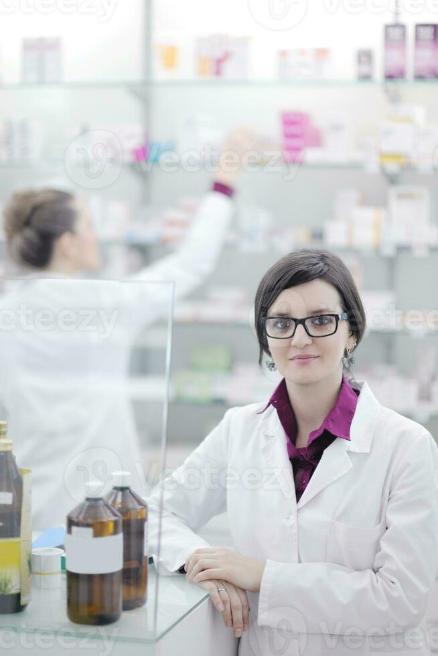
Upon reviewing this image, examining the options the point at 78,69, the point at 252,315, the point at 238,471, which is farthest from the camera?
the point at 78,69

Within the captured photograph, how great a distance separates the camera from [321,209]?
417 cm

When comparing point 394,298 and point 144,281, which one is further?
point 394,298

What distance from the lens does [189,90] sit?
4352 mm

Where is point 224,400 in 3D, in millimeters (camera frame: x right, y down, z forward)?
(27, 350, 3807)

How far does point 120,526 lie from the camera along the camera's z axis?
3.99 feet

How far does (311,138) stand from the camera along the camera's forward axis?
3777 mm

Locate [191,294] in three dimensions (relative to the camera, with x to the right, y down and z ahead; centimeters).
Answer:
(-15, -18, 429)

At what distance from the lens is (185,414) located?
4059 mm

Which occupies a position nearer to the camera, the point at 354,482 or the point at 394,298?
the point at 354,482

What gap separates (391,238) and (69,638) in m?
2.78

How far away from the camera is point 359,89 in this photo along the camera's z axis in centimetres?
407

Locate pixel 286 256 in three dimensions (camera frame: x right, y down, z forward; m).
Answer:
(0.14, -0.14, 1.60)

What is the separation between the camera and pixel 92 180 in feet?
14.0

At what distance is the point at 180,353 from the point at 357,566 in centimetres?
284

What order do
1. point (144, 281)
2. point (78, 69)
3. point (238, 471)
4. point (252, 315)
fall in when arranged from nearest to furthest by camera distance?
1. point (144, 281)
2. point (238, 471)
3. point (252, 315)
4. point (78, 69)

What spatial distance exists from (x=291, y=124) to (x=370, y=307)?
95 cm

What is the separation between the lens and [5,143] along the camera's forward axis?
13.4 ft

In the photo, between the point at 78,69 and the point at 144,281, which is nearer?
the point at 144,281

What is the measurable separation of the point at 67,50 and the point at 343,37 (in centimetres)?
156

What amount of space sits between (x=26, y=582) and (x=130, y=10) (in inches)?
148

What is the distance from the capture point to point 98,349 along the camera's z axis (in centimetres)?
244

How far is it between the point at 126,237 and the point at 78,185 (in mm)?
513
